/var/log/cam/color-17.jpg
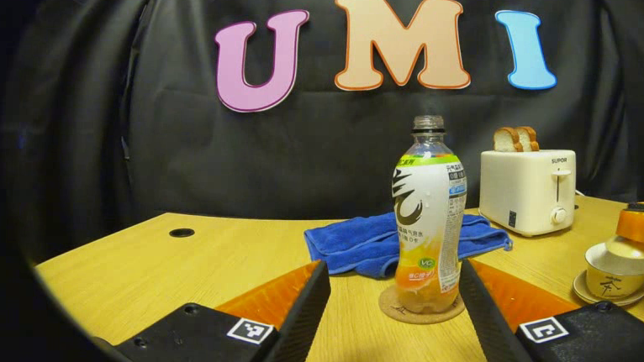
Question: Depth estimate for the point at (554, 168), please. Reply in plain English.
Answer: Around 11.5 in.

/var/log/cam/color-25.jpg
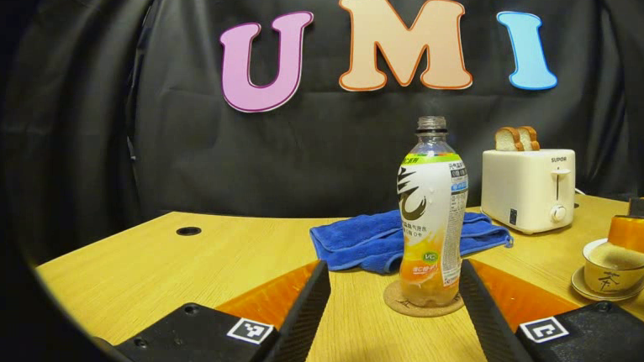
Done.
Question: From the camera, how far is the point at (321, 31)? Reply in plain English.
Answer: 23.8 in from the camera.

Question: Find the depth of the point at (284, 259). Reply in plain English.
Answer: I'd say 15.9 in.

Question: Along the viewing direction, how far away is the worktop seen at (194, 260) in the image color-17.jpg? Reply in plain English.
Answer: Its depth is about 15.0 in.

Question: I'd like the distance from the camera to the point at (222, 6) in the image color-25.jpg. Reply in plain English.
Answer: Somewhere near 24.9 in.

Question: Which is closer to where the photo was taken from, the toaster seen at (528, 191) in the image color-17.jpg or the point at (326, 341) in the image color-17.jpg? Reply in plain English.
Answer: The point at (326, 341) in the image color-17.jpg, it seems.

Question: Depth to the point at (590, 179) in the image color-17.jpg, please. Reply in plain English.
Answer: Maybe 23.2 in.

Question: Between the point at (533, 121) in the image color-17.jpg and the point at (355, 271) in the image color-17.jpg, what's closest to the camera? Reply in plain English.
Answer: Looks like the point at (355, 271) in the image color-17.jpg.

